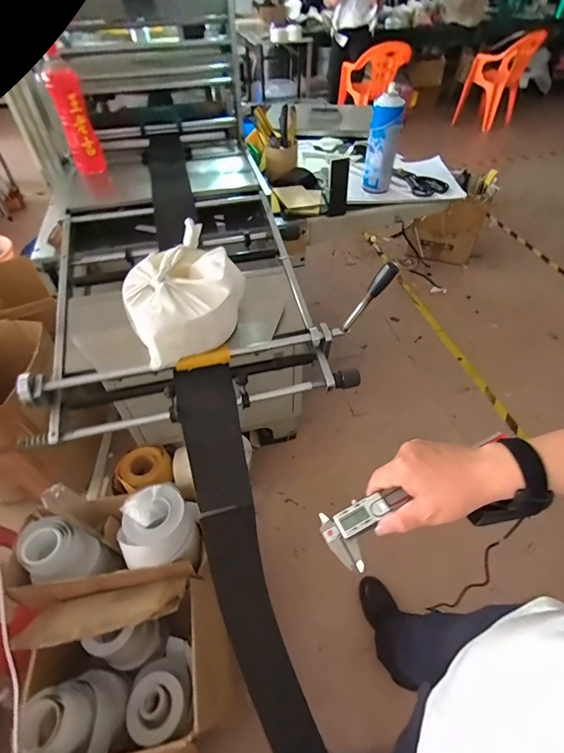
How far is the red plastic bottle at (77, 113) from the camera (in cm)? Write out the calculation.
Edges: (55, 64), (97, 175)
True size ≈ 25.6 cm
Size in pixels = √((97 − 55)² + (175 − 64)²) = 119 px
Focal length ≈ 380 px
Depth = focal length × true size ÷ size in pixels = 380 × 25.6 ÷ 119 = 81.7 cm
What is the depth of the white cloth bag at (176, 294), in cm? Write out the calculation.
Edges: (150, 366), (245, 279)
True size ≈ 18.9 cm
Size in pixels = √((245 − 150)² + (366 − 279)²) = 129 px
Depth = focal length × true size ÷ size in pixels = 380 × 18.9 ÷ 129 = 55.7 cm
